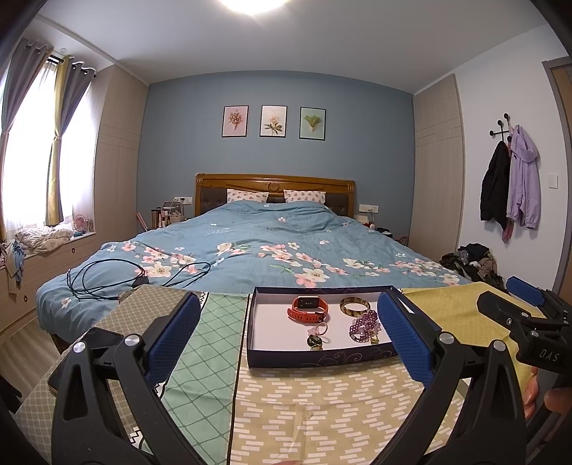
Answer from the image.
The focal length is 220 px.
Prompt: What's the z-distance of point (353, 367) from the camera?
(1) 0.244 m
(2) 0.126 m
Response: 1

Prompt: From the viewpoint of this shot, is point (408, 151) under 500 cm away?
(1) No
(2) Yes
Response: 2

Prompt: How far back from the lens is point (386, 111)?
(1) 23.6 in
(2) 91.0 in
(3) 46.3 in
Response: 2

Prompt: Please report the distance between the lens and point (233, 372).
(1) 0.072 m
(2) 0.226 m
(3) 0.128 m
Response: 2

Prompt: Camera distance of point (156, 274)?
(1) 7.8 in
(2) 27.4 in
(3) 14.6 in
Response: 2

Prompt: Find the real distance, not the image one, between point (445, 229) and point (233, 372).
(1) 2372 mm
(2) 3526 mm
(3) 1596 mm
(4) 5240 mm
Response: 1

